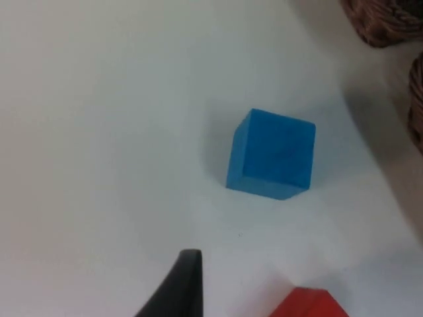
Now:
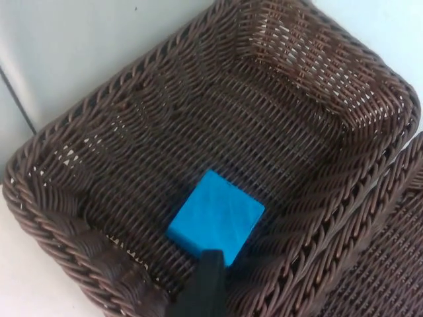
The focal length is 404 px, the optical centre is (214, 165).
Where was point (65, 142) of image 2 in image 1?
out of view
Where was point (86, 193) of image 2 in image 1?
out of view
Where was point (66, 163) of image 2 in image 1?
out of view
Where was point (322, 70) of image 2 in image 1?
out of view
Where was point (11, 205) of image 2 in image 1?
out of view
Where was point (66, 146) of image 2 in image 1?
out of view
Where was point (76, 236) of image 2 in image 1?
out of view
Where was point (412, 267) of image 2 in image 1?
out of view
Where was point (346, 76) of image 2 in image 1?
out of view
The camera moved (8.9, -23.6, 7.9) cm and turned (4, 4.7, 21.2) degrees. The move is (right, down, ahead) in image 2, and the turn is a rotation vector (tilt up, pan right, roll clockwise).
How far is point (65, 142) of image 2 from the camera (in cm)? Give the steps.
Same point in image 1: out of view, so can't triangulate
Estimated depth ≈ 28.6 cm
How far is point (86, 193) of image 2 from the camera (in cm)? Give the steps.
Same point in image 1: out of view, so can't triangulate
Estimated depth ≈ 32.2 cm
